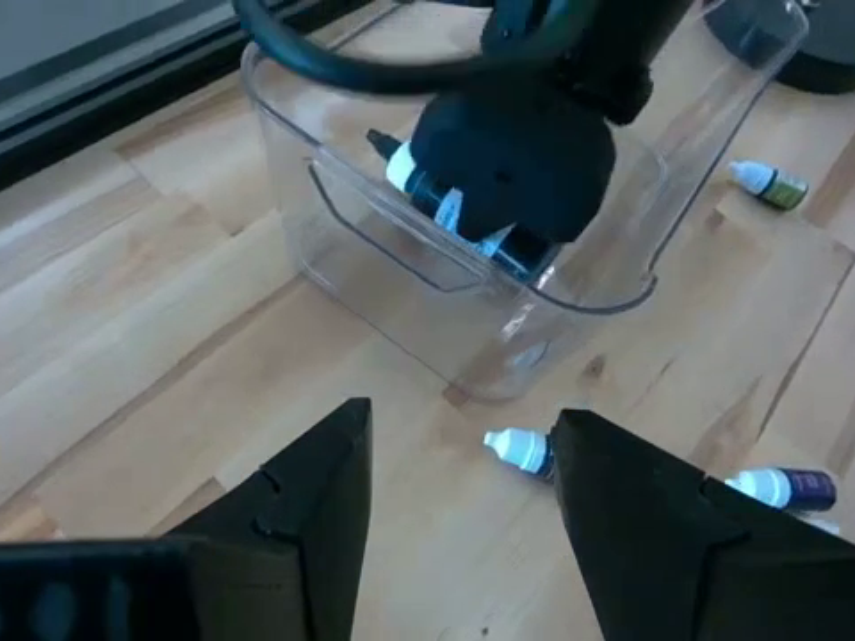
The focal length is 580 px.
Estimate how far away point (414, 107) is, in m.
0.36
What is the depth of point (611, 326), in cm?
30.8
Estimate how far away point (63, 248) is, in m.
0.28
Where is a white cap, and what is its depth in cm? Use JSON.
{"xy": [515, 444], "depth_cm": 25.3}
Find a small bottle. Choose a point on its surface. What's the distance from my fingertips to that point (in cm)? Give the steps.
Where the fingertips would meet: at (469, 427), depth ~ 11.0 cm
Small bottle: at (770, 184), depth ~ 36.2 cm
Forward = object depth - fingertip depth = 36.2 - 11.0 = 25.2 cm
Right of the fingertips ~ 21.4 cm
Down from the fingertips ~ -10.9 cm
Total distance = sqrt(forward**2 + right**2 + down**2) = sqrt(25.2**2 + 21.4**2 + (-10.9)**2) = 34.8 cm
